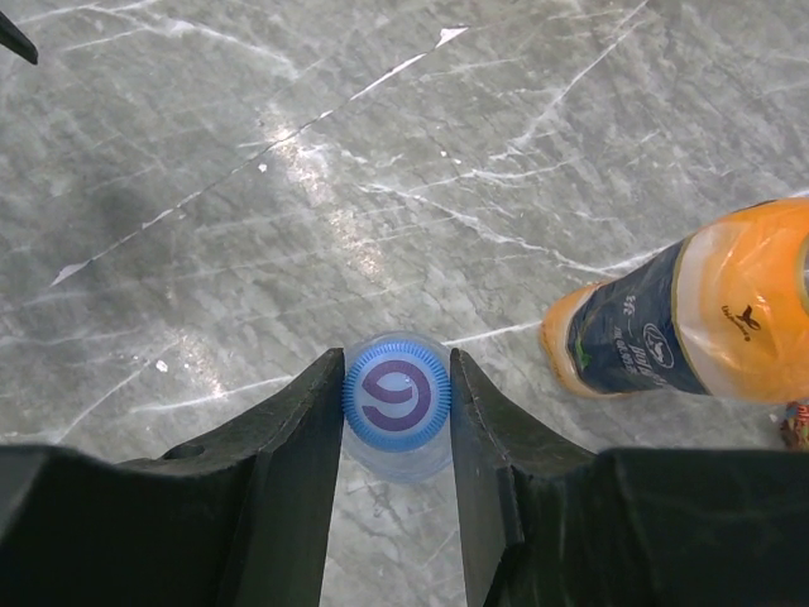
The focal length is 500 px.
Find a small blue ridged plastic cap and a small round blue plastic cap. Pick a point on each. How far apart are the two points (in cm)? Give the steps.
Small blue ridged plastic cap: pixel (395, 350), depth ≈ 14.4 cm
Small round blue plastic cap: pixel (397, 395), depth ≈ 14.2 cm
Offset across the image ≈ 1.2 cm
Depth offset = 14.4 − 14.2 = 0.2 cm
Distance = √(offset across the image² + depth offset²) = √(1.2² + 0.2²) = 1.2 cm
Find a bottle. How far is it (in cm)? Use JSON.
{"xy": [709, 319], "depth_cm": 14.9}
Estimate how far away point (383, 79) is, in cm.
34.4
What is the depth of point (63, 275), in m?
0.315
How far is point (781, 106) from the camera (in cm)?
35.0
